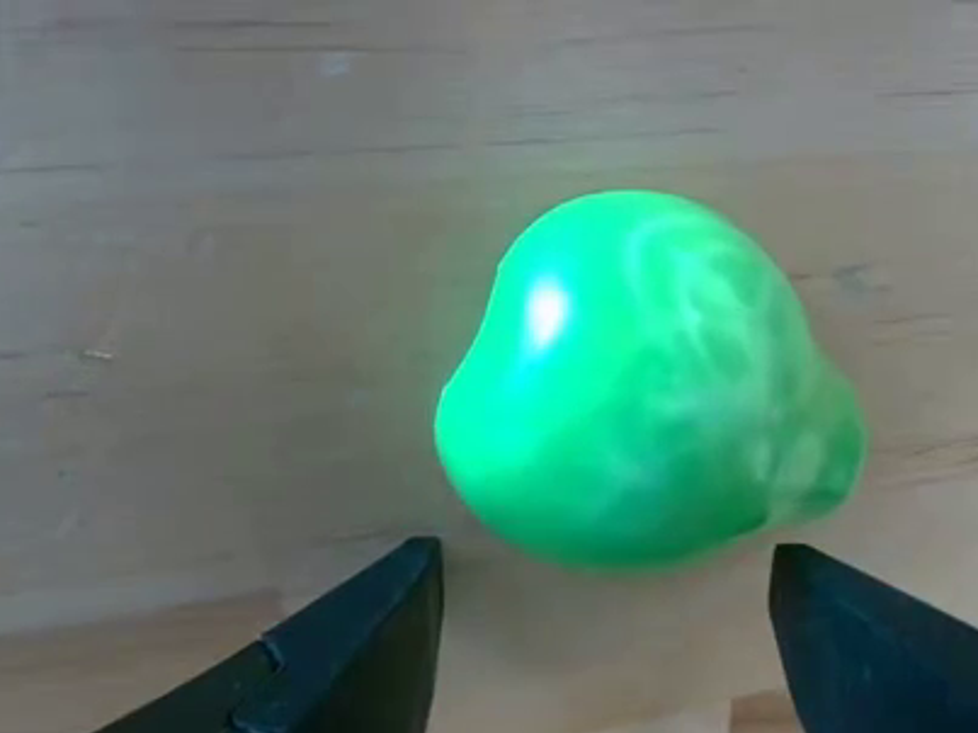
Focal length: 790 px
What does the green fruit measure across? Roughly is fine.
Around 2 inches
